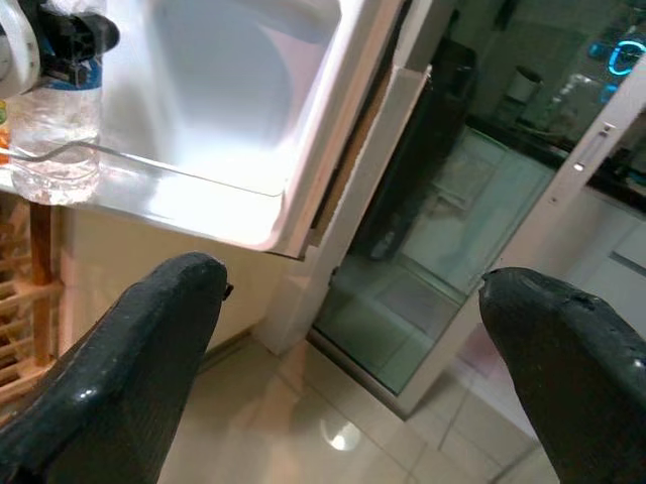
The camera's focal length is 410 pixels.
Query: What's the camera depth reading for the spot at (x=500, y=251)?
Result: 0.893 m
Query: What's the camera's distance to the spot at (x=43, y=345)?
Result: 0.634 m
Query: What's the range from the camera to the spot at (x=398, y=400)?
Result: 1.097 m
